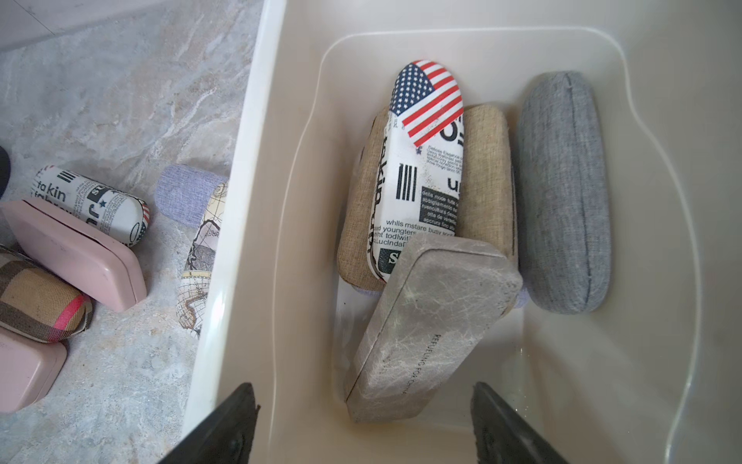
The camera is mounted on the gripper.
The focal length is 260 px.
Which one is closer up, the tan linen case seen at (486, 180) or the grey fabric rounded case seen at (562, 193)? the grey fabric rounded case
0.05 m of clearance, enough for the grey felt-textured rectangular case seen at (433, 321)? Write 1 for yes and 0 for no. 0
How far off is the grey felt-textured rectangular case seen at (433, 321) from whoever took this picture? about 15.7 cm
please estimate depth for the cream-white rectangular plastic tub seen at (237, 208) about 11.8 cm
